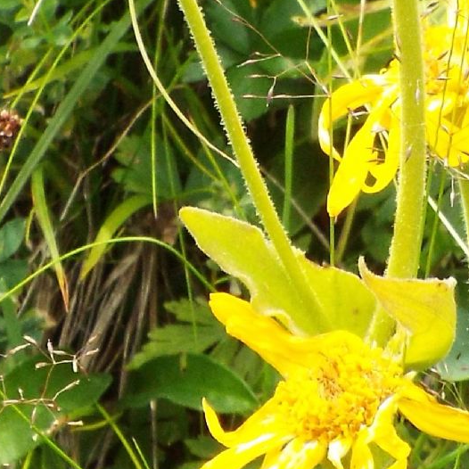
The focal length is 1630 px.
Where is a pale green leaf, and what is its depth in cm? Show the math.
Pixel: (418, 313)
Endpoints: (360, 259), (447, 350)
Size in pixels = √((447 − 360)² + (350 − 259)²) = 126 px
True size ≈ 2.2 cm
Depth = focal length × true size / size in pixels = 1630 × 2.2 / 126 = 28.5 cm
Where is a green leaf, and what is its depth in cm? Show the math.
Pixel: (274, 278)
Endpoints: (180, 217), (366, 324)
Size in pixels = √((366 − 180)² + (324 − 217)²) = 215 px
True size ≈ 3.9 cm
Depth = focal length × true size / size in pixels = 1630 × 3.9 / 215 = 29.6 cm
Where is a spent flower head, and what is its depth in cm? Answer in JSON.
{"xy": [324, 417], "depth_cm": 29.5}
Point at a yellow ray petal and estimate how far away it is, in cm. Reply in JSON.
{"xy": [456, 422], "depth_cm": 28.3}
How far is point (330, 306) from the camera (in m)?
0.305
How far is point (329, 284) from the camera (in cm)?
30.4
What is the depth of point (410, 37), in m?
0.286
